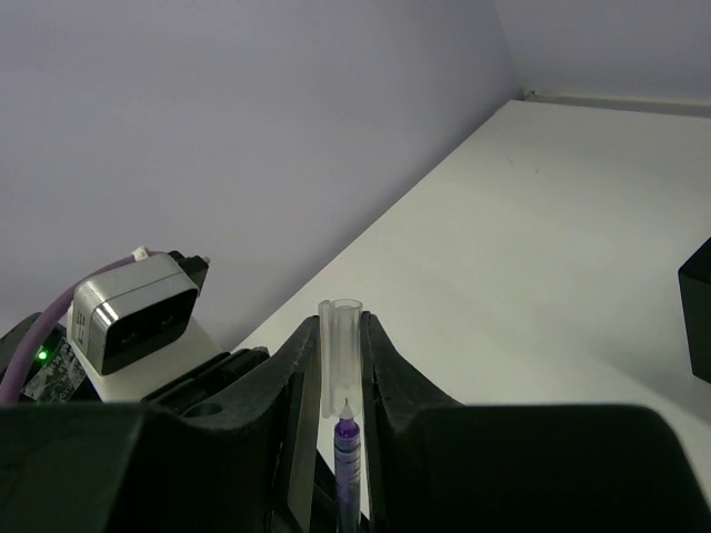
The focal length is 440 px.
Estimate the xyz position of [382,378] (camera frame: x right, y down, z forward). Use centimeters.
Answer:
(0.5, 2.3, 9.2)

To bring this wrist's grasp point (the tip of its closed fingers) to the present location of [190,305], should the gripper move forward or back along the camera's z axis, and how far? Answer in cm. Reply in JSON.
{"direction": "forward", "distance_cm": 4.5}

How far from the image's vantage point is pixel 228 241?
654mm

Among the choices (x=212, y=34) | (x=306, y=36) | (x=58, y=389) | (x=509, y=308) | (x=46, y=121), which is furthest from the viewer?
(x=306, y=36)

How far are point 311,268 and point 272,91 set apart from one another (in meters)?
0.278

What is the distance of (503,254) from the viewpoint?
20.57 inches

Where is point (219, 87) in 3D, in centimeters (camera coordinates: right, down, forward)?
(-18.1, -23.9, 57.1)

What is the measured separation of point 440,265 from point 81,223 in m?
0.466

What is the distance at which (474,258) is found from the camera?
544 millimetres

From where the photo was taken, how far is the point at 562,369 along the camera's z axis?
39.2cm

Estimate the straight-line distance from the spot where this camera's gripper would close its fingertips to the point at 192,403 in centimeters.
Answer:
7.9

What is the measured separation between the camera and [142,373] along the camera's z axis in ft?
0.636

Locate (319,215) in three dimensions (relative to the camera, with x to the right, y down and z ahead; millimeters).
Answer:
(-61, -86, 703)

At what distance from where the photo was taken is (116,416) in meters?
0.034

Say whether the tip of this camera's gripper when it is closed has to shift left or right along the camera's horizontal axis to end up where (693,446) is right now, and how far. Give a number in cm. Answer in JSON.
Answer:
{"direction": "right", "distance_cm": 24.1}

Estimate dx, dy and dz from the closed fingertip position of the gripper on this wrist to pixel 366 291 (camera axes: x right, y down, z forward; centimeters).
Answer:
(1.7, 1.1, 46.5)

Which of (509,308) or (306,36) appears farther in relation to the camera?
(306,36)

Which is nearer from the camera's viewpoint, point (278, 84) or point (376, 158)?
point (278, 84)

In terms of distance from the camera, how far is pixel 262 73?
23.18 inches

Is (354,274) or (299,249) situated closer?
(354,274)

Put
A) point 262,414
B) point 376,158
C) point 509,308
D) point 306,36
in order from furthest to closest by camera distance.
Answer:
point 376,158 → point 306,36 → point 509,308 → point 262,414

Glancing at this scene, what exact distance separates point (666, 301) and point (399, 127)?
46.1cm

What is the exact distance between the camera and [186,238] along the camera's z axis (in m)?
0.625

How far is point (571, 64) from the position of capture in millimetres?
653

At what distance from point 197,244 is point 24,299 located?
0.737ft

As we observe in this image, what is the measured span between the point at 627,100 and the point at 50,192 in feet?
2.534

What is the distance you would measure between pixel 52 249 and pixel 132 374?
47.4 centimetres
